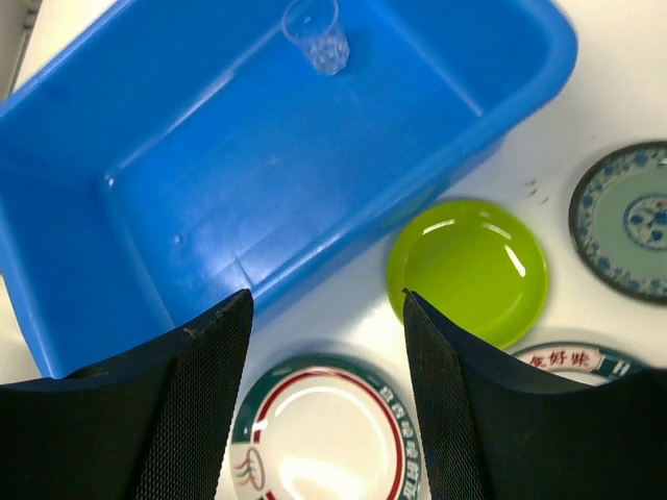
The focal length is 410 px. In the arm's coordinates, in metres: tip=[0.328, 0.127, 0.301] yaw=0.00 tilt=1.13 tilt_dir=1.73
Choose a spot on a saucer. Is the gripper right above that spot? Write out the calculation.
Saucer: pixel (628, 221)
Spot straight below the gripper: (422, 328)
Gap right in the picture ~ 0.192 m
Gap up in the picture ~ 0.095 m
Picture right, in the arm's axes = (cos(yaw), sin(yaw)) = (cos(0.00), sin(0.00)) = (1.000, 0.000)
Picture up, in the arm's axes = (-sin(yaw), cos(yaw)) = (0.000, 1.000)
Move = gap right * picture right + gap up * picture up = 0.192 * (1.000, 0.000) + 0.095 * (0.000, 1.000) = (0.192, 0.095) m
Target = tip + move = (0.328, 0.127) + (0.192, 0.095) = (0.520, 0.222) m
Distance to move = sqrt(0.192**2 + 0.095**2) = 0.214 m
Lined up (within 0.02 m)? 0.214 >= 0.02, so no
